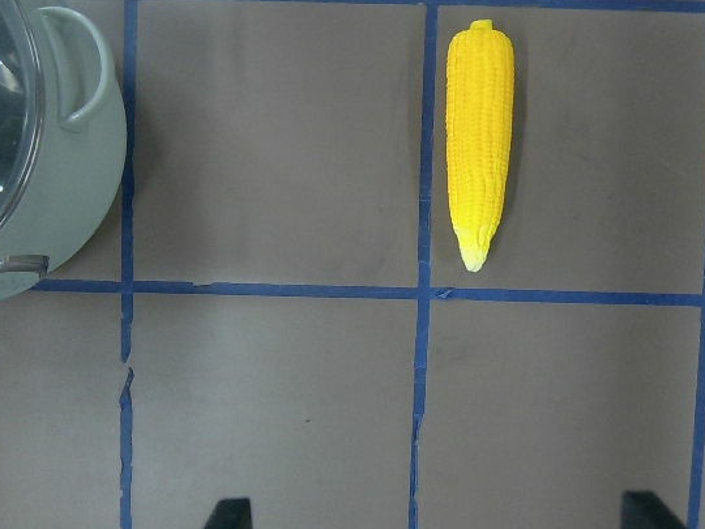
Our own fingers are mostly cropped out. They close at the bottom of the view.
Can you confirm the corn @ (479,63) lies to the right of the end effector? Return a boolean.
true
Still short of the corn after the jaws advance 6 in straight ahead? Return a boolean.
true
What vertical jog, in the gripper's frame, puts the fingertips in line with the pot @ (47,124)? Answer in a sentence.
Shift 5.3 in up.
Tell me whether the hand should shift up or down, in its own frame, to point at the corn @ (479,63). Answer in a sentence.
You'd move up.
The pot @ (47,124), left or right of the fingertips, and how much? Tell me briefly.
Maybe 8.5 in to the left.
